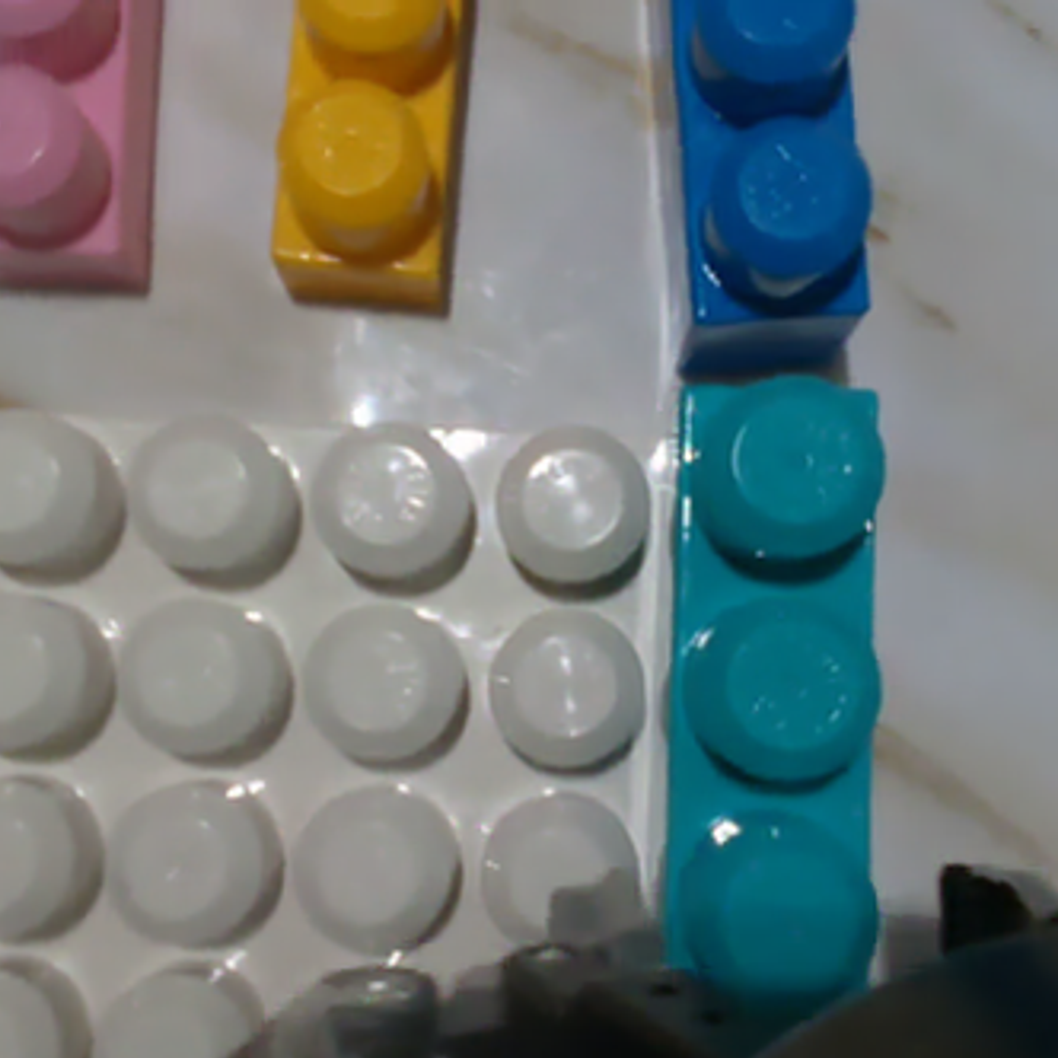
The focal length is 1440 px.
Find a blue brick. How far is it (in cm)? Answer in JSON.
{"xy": [769, 913], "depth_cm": 21.0}
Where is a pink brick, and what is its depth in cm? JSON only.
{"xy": [27, 176], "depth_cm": 25.4}
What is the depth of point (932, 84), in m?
0.293
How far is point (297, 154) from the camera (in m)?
0.253
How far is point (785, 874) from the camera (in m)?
0.211
